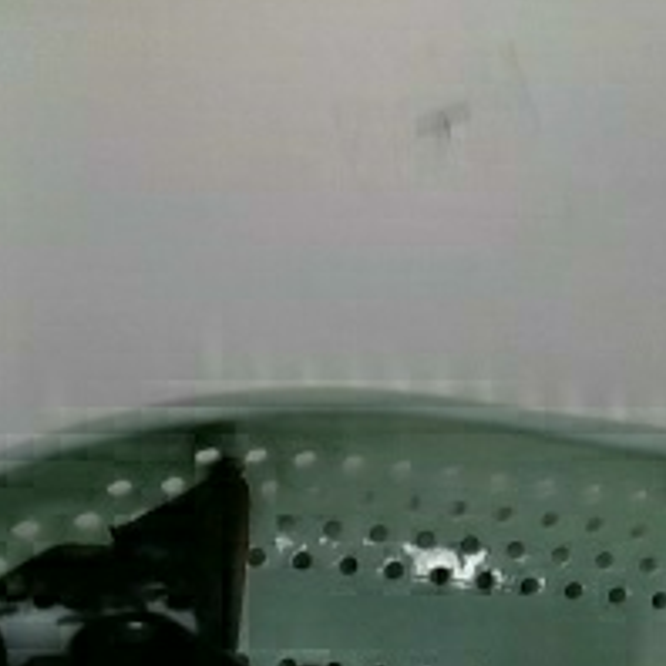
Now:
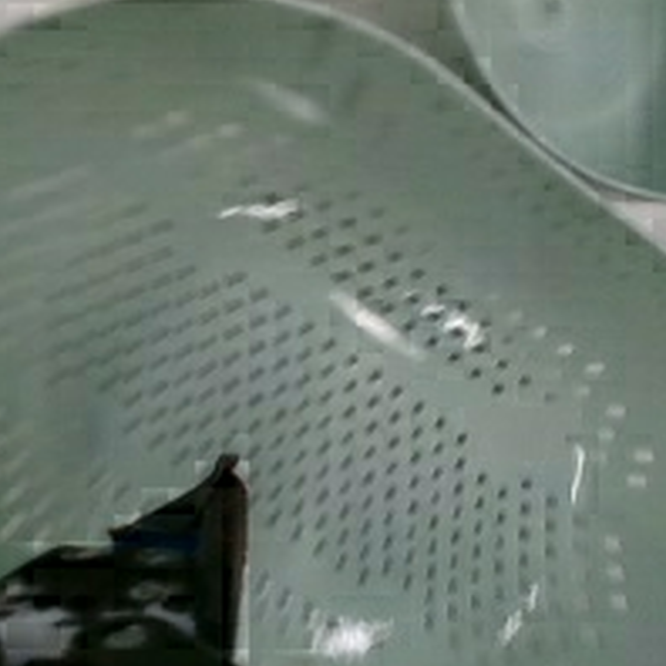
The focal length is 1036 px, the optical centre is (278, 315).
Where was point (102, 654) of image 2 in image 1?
on the gripper
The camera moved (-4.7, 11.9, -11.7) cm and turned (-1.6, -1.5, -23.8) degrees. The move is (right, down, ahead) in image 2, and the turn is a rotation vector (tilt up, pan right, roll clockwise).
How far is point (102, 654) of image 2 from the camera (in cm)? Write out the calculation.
Match in image 1: it moves with the camera, so can't triangulate
Estimated depth ~ 9.8 cm
